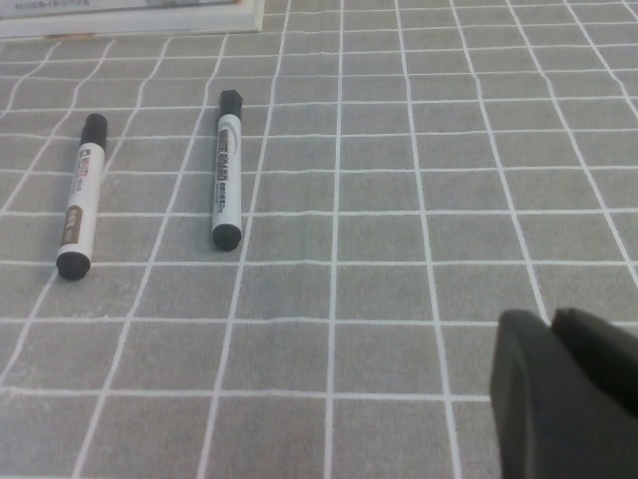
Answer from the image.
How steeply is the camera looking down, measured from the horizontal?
42°
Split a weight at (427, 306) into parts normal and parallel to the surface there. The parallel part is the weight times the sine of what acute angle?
0°
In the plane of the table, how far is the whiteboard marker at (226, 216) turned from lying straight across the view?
86°
